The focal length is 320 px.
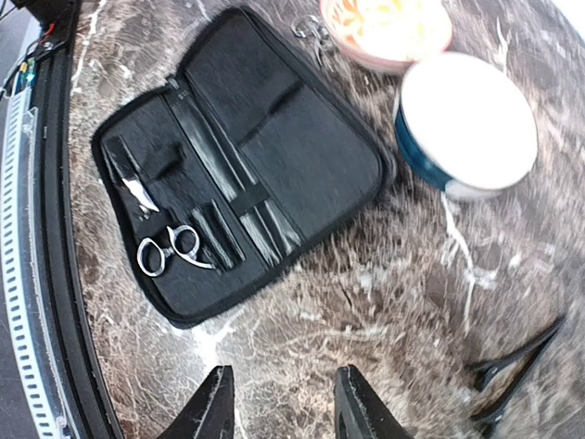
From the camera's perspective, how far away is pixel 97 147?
0.263m

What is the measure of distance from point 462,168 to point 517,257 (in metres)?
0.117

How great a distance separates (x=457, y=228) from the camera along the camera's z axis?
0.775ft

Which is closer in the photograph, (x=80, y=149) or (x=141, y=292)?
(x=141, y=292)

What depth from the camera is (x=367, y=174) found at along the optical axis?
204 mm

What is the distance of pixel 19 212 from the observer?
0.877 ft

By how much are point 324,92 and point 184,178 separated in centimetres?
13.4

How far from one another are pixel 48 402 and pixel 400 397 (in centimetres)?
33.5

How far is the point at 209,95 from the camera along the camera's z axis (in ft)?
0.854

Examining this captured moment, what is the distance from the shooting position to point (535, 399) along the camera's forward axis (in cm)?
19.5

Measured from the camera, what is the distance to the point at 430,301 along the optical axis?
0.740ft

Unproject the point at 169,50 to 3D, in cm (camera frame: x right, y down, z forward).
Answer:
(-13.6, -18.9, 30.1)

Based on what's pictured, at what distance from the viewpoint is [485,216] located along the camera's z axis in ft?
0.776

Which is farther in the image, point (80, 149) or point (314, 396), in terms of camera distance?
point (80, 149)

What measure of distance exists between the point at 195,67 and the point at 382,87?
6.96 inches

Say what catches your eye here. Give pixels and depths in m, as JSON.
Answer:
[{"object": "case", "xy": [167, 251], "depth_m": 0.236}]

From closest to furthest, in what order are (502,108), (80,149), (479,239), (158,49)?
(502,108) < (479,239) < (80,149) < (158,49)

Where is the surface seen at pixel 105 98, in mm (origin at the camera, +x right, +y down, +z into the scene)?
(-207, -135, 293)
